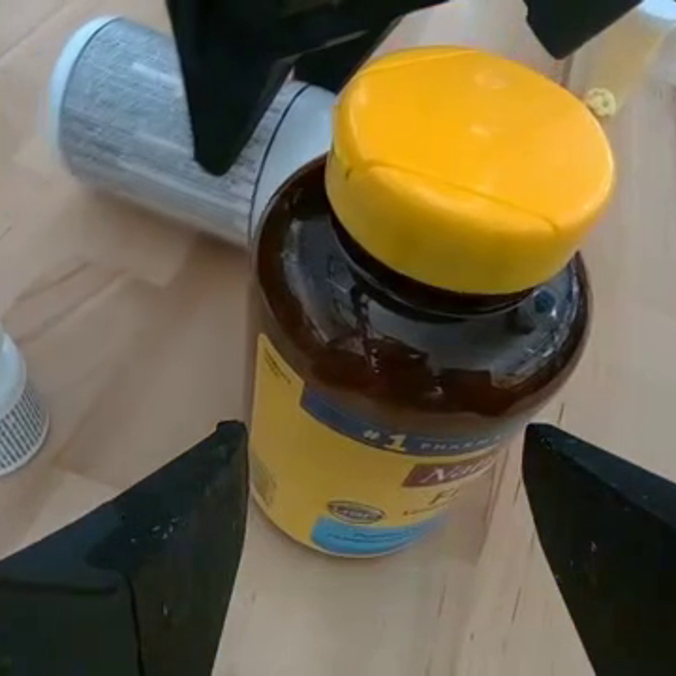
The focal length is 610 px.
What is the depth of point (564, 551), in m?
0.091
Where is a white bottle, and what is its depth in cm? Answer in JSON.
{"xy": [119, 122], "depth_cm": 21.3}
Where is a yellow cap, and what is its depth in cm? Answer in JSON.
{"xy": [468, 166], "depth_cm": 9.3}
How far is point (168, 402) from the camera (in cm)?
21.2
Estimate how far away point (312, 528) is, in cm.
16.9
